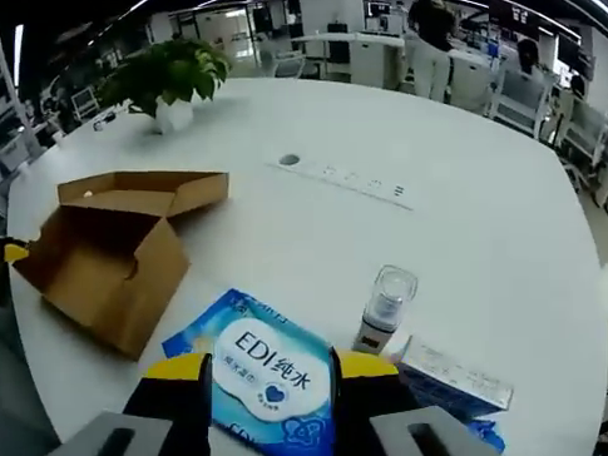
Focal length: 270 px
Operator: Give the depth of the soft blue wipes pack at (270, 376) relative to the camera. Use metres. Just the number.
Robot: 0.190
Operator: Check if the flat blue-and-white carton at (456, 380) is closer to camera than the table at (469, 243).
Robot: Yes
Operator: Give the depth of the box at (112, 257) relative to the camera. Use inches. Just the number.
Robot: 13.3
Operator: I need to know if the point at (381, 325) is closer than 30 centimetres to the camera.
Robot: Yes
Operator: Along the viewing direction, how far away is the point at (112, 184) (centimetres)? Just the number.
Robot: 44.4
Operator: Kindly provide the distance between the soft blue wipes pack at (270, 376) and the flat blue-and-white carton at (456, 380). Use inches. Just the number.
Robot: 6.0
